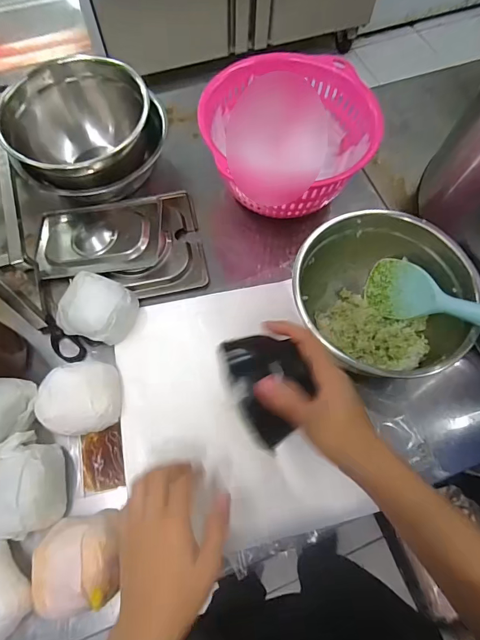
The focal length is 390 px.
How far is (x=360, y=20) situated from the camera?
1751 millimetres

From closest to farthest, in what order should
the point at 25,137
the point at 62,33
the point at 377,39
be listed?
1. the point at 25,137
2. the point at 62,33
3. the point at 377,39

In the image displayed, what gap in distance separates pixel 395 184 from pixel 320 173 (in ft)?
0.397

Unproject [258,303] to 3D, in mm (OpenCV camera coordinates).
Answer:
(24, -21, 498)

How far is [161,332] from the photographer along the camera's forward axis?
49.0 centimetres

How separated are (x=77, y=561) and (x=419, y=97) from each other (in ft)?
2.737

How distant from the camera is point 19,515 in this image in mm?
362

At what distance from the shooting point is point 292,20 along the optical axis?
1.681 metres

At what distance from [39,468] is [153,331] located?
0.192 meters

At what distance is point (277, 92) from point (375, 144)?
0.528 feet

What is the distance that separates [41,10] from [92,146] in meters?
1.442

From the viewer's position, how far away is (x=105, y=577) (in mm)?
349

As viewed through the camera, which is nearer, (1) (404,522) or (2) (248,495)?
(1) (404,522)

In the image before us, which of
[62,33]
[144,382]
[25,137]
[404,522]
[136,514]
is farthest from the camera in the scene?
[62,33]

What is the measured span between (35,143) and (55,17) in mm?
1473

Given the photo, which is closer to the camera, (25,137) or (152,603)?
(152,603)

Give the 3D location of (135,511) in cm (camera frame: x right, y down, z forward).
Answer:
(-9.0, 16.5, 33.3)

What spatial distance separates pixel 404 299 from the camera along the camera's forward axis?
456mm

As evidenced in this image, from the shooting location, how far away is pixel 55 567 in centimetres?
34.5

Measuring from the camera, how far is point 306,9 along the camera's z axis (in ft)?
5.467

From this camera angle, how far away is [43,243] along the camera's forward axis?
0.543m

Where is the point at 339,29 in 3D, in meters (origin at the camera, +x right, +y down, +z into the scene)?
(0.457, -1.342, 1.783)

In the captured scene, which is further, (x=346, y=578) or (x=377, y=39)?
(x=377, y=39)
